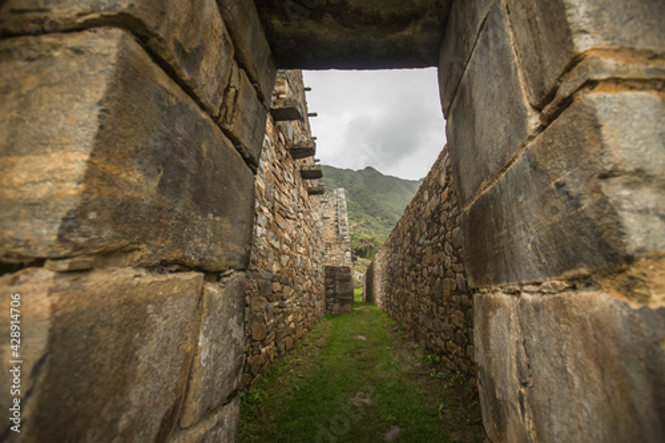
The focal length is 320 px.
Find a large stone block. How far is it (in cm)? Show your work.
Location: (217, 349)
Edge pixels: (198, 421), (234, 274)
Size in pixels = √((234 − 198)² + (421 − 274)²) = 151 px
Actual size ≈ 60.0 cm
Depth = focal length × actual size ÷ size in pixels = 320 × 60.0 ÷ 151 = 127.2 cm
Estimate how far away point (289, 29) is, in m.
1.540
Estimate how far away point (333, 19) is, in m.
1.504
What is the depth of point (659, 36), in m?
0.947
